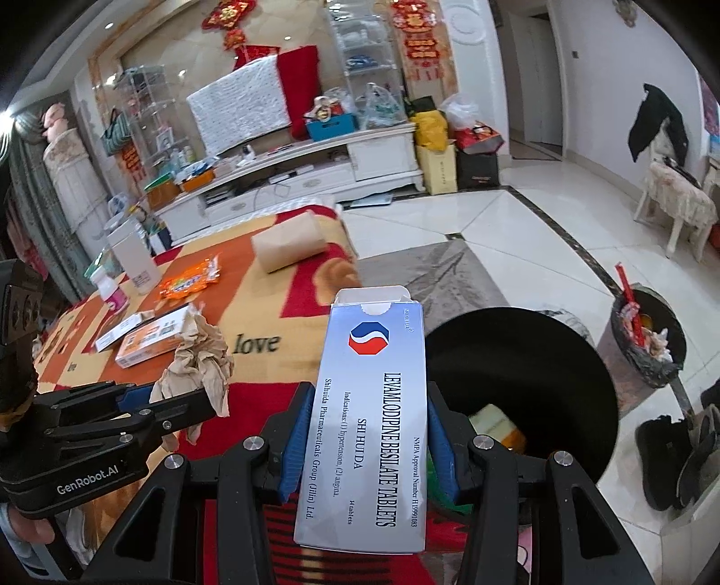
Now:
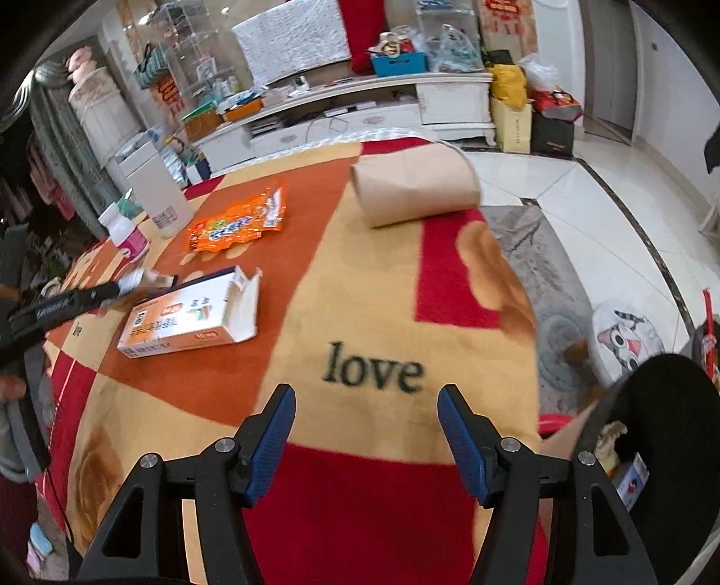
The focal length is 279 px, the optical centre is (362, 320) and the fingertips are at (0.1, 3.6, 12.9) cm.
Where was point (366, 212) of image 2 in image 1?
[262, 264]
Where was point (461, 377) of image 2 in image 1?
[300, 340]
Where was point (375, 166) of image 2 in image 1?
[263, 236]
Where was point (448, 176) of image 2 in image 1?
[305, 233]
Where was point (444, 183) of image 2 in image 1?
[302, 239]
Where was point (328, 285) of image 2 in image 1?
[240, 307]
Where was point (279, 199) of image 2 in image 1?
[217, 261]
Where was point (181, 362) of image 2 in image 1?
[156, 362]
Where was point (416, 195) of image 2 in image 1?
[286, 249]
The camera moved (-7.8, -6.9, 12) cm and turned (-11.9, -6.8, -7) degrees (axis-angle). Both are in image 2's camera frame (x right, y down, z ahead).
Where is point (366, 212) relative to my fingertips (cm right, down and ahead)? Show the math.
Match in image 1: (262, 264)
Lens distortion: too large to triangulate
Depth ≈ 19.2 cm
Right of the camera ≈ 0.3 cm
Down from the camera ≈ -7.8 cm
From the fingertips = (right, down, depth) − fingertips = (0.3, -7.8, 19.2) − (0.1, 3.6, 12.9) = (0.2, -11.4, 6.3) cm
Between the fingers? no
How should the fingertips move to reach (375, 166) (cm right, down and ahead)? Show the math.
Match in image 1: (263, 236)
Lens distortion: too large to triangulate
Depth ≈ 18.0 cm
Right of the camera ≈ 0.9 cm
Down from the camera ≈ -11.2 cm
From the fingertips = (right, down, depth) − fingertips = (0.9, -11.2, 18.0) − (0.1, 3.6, 12.9) = (0.8, -14.8, 5.1) cm
Between the fingers? no
